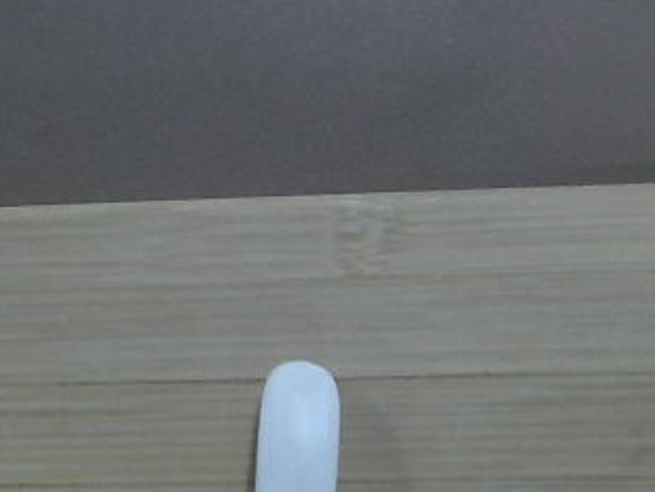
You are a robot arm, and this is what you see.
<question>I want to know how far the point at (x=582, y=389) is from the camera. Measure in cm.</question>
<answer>22.6 cm</answer>
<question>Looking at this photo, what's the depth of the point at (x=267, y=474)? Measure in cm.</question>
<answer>20.7 cm</answer>
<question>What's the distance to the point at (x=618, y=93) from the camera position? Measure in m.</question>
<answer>0.248 m</answer>
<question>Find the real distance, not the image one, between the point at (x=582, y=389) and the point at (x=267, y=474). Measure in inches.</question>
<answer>2.9 in</answer>
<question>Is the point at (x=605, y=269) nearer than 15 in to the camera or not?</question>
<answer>yes</answer>
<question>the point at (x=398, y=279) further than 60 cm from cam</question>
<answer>no</answer>
